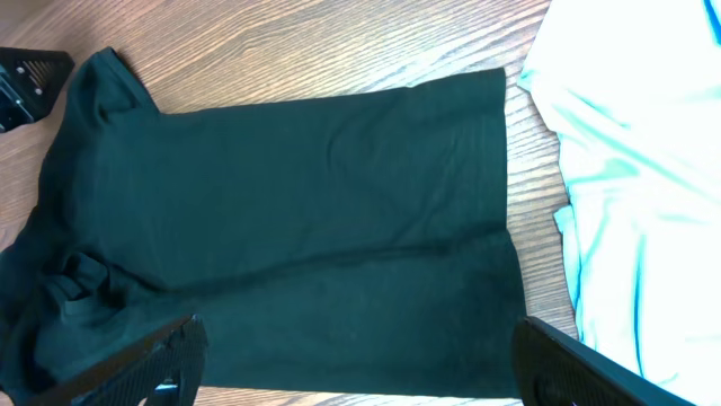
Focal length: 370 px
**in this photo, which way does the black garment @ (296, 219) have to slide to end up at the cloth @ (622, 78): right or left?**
right

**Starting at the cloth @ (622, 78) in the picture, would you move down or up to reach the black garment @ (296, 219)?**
down

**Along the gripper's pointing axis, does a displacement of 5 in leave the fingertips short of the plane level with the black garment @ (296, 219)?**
yes

